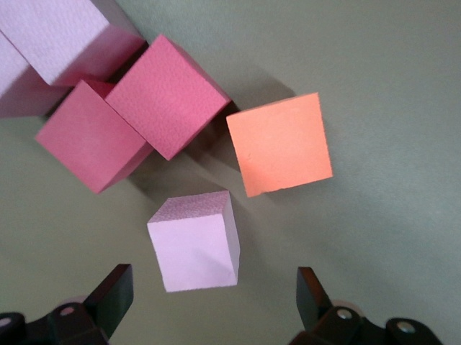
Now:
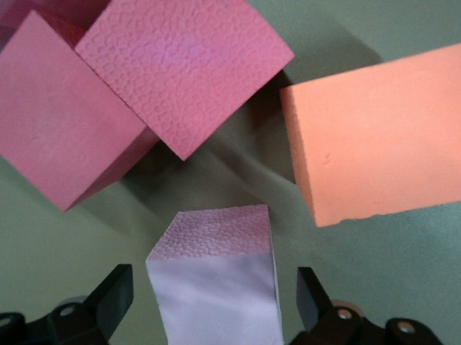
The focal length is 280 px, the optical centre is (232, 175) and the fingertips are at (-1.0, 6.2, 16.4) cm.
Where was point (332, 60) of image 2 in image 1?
[264, 94]
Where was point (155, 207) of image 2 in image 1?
[153, 195]
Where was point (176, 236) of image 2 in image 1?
[166, 210]
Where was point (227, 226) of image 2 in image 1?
[199, 203]
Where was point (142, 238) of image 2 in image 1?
[144, 216]
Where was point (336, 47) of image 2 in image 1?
[265, 86]
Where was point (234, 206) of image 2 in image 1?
[206, 192]
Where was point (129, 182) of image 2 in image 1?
[135, 179]
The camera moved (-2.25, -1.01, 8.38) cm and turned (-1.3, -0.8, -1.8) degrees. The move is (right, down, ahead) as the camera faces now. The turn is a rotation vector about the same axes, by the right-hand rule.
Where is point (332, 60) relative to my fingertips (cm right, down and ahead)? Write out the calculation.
Match in image 1: (264, 94)
Lens distortion: small
Corrected for the turn = (264, 94) rotated by (1.3, 0.8, 1.8) degrees = (271, 88)
Disparity in x = 271 - 332 = -61 px
Pixels from centre = 271 - 232 = 39 px
Depth = (focal length * move right - pixels from centre * move ahead) / disparity = (280 * (-2.25) - 39 * 8.38) / (-61) = (-630 - 326.82) / (-61) = -956.82 / (-61) = 15.7 cm
Right of the camera ≈ 5.6 cm
Down from the camera ≈ -6.6 cm
Offset = (right, down, depth) - fingertips = (5.6, -6.6, 15.7) - (-1.0, 6.2, 16.4) = (6.6, -12.8, -0.7) cm
Would the fingertips close on that exact spot? no
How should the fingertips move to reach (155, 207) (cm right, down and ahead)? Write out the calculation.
Match in image 1: (153, 195)
Lens distortion: small
Corrected for the turn = (153, 195) rotated by (1.3, 0.8, 1.8) degrees = (157, 186)
Disparity in y = 186 - 207 = -21 px
Pixels from centre = 186 - 175 = 11 px
Depth = (focal length * move down - pixels from centre * move ahead) / disparity = (280 * (-1.01) - 11 * 8.38) / (-21) = (-282.8 - 92.18) / (-21) = -374.98 / (-21) = 17.9 cm
Right of the camera = (x - centre x) * depth / focal length = (155 - 232) * 17.9 / 280 = -4.9 cm
Down from the camera = (y - centre y) * depth / focal length = (207 - 175) * 17.9 / 280 = 2.0 cm
Offset = (right, down, depth) - fingertips = (-4.9, 2.0, 17.9) - (-1.0, 6.2, 16.4) = (-3.9, -4.2, 1.5) cm
Would the fingertips close on that exact spot? no
